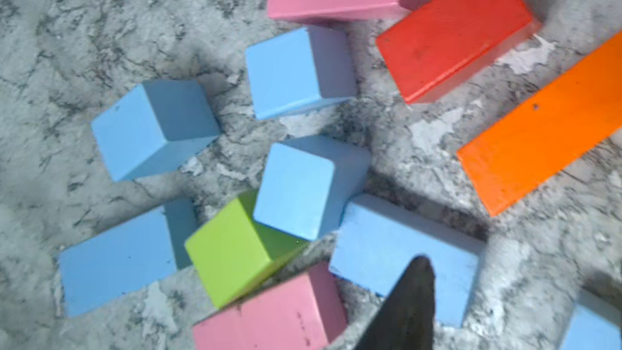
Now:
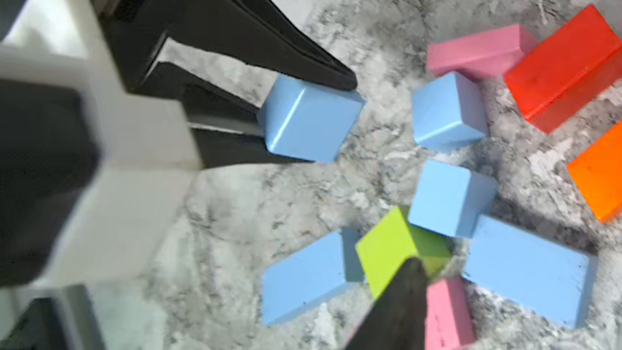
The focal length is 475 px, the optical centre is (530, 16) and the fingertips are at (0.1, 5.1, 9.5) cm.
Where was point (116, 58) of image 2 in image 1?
out of view
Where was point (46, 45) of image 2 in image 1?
out of view
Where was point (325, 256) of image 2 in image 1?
[150, 237]
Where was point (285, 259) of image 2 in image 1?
[94, 235]
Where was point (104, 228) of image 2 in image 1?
out of view
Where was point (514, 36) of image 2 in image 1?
out of view
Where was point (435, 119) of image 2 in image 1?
[282, 90]
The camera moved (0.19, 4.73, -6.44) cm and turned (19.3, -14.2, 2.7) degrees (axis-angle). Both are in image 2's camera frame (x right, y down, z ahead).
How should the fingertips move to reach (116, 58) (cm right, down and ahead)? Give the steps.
Match in image 1: out of view, so can't triangulate
Depth by eye ~ 15.2 cm
Right of the camera = (x - centre x) * depth / focal length = (116 - 530) * 15.2 / 475 = -13.2 cm
Down from the camera = (y - centre y) * depth / focal length = (58 - 16) * 15.2 / 475 = 1.3 cm
Offset = (right, down, depth) - fingertips = (-13.2, 1.3, 15.2) - (0.1, 5.1, 9.5) = (-13.3, -3.8, 5.7) cm
Between the fingers? no
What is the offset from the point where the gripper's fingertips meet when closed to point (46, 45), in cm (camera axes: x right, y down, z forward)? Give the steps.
Match in image 1: out of view, so can't triangulate
Depth by eye ~ 12.5 cm
Right of the camera = (x - centre x) * depth / focal length = (46 - 530) * 12.5 / 475 = -12.7 cm
Down from the camera = (y - centre y) * depth / focal length = (45 - 16) * 12.5 / 475 = 0.8 cm
Offset = (right, down, depth) - fingertips = (-12.7, 0.8, 12.5) - (0.1, 5.1, 9.5) = (-12.8, -4.3, 3.0) cm
Between the fingers? no
